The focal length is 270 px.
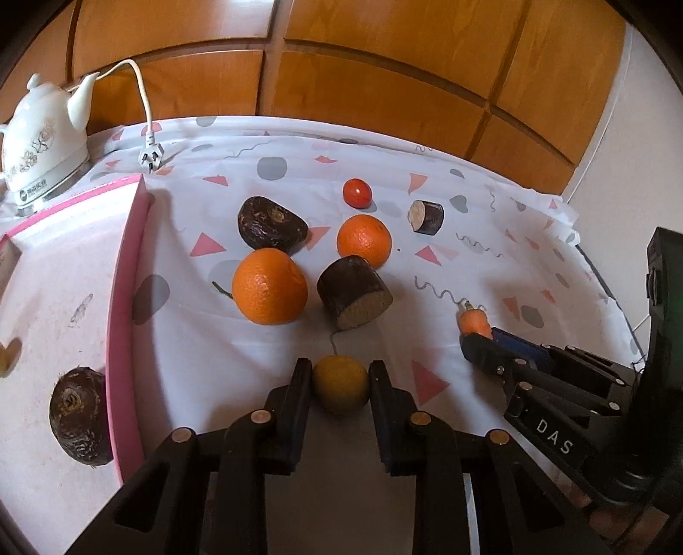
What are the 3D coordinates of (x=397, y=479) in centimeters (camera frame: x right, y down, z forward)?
(2.6, 9.2, 9.3)

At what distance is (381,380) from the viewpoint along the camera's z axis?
4.01 inches

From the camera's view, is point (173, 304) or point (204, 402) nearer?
point (204, 402)

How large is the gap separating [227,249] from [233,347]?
80 millimetres

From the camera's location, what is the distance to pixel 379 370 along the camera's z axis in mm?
110

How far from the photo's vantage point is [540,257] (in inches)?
12.30

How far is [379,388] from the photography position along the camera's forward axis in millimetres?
97

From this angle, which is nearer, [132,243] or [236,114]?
[132,243]

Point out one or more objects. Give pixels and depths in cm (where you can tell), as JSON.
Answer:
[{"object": "small yellow fruit", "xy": [340, 385], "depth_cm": 10.4}, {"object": "pink-edged tray", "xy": [126, 272], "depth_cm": 10.8}, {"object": "dark root", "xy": [79, 423]}]

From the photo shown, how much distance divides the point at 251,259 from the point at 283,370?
57mm

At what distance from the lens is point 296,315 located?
0.446ft

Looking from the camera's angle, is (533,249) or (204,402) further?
(533,249)

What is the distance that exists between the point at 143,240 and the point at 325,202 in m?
0.164

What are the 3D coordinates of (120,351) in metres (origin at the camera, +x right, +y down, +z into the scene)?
(-0.094, 0.029, 0.079)

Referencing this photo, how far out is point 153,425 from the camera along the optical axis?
7.8 centimetres

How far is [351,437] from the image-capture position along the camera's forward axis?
0.105 metres

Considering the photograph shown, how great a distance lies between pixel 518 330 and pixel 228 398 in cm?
22.1

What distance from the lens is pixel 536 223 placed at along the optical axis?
36.3 centimetres
